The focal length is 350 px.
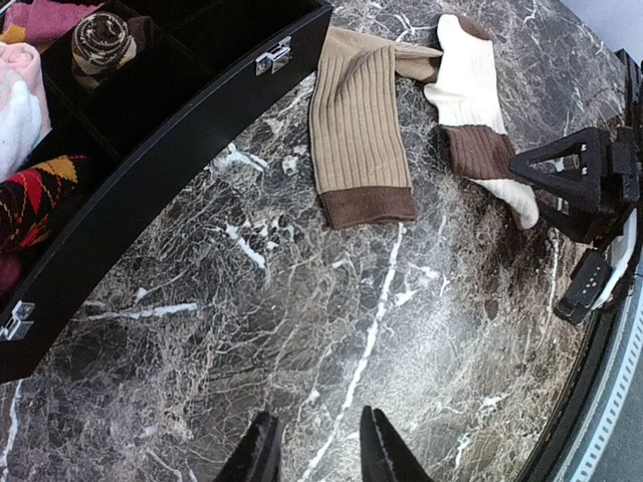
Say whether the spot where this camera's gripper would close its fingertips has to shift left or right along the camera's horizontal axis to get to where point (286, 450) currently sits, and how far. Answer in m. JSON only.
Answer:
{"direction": "left", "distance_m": 0.021}

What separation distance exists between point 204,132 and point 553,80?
1.394 feet

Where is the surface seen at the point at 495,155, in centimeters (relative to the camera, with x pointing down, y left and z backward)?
(-7.8, -16.3, -27.2)

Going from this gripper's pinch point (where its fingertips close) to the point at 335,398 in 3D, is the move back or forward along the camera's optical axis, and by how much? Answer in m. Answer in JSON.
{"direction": "forward", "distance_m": 0.133}

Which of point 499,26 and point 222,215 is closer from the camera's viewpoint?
point 222,215

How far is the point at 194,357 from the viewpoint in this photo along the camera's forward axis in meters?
0.216

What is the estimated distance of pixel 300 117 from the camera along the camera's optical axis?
265mm

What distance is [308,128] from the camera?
263mm

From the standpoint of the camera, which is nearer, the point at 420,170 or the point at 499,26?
the point at 420,170

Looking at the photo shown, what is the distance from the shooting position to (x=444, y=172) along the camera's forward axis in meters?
0.275

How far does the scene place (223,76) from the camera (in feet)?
0.585

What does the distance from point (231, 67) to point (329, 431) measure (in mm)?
246

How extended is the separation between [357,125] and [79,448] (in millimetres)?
333

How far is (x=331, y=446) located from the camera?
8.54 inches

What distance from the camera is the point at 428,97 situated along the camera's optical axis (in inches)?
11.25

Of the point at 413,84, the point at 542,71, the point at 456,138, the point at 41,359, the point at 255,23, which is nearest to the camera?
the point at 41,359

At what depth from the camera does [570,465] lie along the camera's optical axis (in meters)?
0.234

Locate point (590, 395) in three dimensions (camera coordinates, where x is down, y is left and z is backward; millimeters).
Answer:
(161, -292, -256)

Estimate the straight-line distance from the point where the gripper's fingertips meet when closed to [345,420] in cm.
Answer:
15.0

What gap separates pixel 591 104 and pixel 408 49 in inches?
12.19

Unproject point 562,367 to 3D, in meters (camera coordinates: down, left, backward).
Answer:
(0.120, -0.240, -0.257)

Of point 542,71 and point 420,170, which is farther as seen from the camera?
point 542,71

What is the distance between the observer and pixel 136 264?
0.222 meters

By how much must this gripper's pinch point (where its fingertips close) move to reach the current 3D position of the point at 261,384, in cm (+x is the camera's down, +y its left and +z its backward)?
(4.2, 3.7, -12.7)

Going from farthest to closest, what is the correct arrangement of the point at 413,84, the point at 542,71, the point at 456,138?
the point at 542,71 > the point at 413,84 > the point at 456,138

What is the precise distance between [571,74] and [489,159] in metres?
0.277

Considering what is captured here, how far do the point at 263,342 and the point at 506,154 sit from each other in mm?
264
